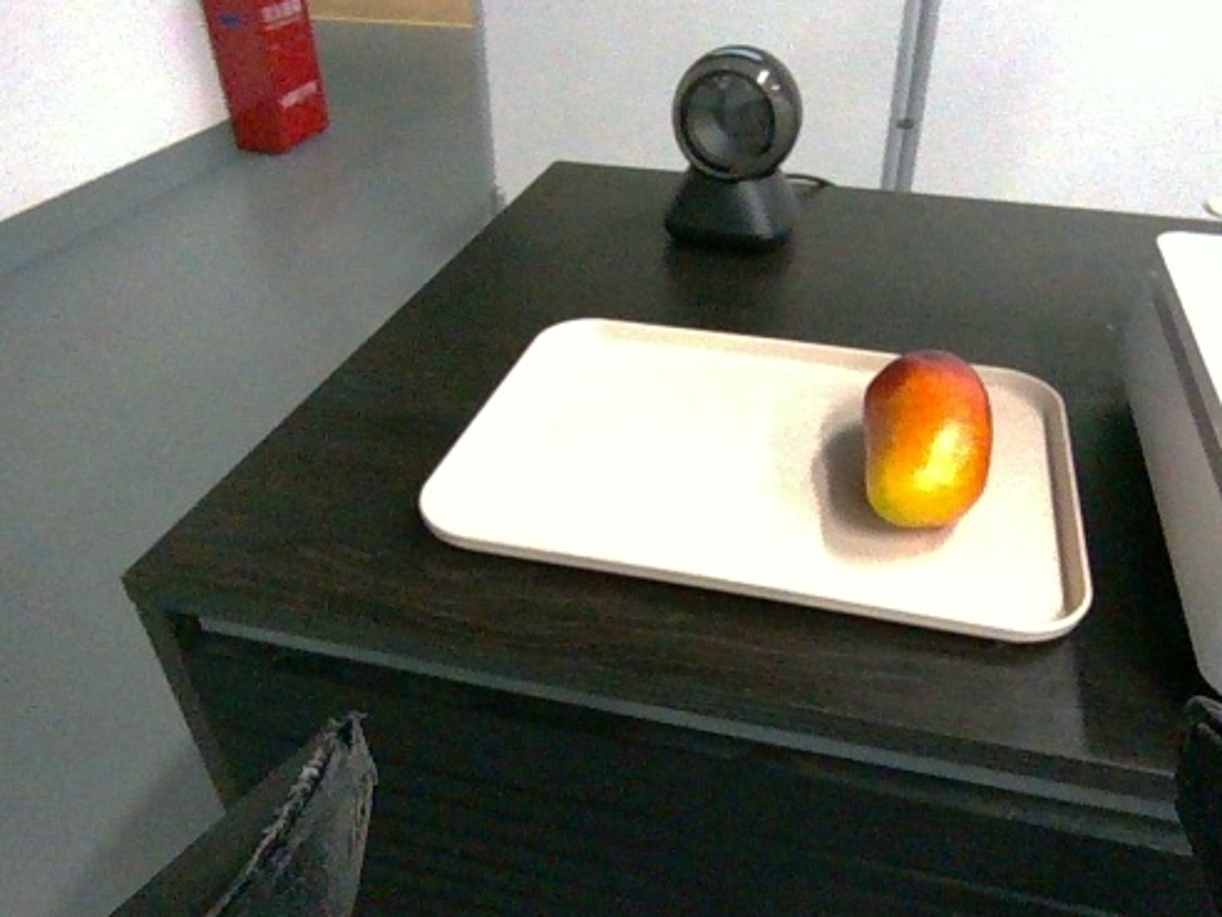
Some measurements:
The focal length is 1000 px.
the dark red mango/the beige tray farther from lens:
the beige tray
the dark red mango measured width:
2.2 inches
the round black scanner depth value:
28.0 inches
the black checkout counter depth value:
17.2 inches
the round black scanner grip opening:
3.2 inches
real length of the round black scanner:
5.4 inches
